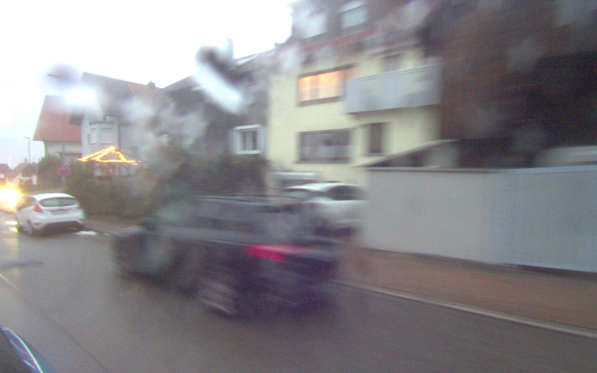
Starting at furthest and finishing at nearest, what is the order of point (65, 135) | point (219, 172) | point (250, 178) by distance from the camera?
1. point (65, 135)
2. point (250, 178)
3. point (219, 172)

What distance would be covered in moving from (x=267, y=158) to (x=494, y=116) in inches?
461

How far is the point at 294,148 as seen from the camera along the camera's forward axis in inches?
612

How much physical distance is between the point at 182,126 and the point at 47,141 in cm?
3137

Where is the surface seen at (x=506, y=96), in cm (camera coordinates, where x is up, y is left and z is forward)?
(155, -368, 598)

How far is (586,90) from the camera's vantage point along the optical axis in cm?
892

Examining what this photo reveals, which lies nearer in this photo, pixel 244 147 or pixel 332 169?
pixel 332 169

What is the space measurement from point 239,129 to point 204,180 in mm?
4850

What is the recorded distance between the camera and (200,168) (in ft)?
42.7

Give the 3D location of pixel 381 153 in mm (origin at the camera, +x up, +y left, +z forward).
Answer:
(1101, -2846, 11527)

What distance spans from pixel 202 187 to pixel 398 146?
7.77 m

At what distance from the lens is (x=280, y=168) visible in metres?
16.1

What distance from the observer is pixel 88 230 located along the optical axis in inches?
515

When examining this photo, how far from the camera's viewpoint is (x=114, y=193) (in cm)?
1539

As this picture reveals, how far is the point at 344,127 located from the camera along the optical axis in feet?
45.5

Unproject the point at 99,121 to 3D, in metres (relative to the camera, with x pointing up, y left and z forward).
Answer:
(5.91, 18.58, 31.71)

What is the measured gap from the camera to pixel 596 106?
8.99 meters

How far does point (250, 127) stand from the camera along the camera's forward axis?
56.5 feet

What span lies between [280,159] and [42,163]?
33.1m

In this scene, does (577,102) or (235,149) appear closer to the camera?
(577,102)

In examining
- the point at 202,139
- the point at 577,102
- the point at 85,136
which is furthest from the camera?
the point at 85,136

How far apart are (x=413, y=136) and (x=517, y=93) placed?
4.89 m

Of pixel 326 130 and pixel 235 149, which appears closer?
pixel 326 130
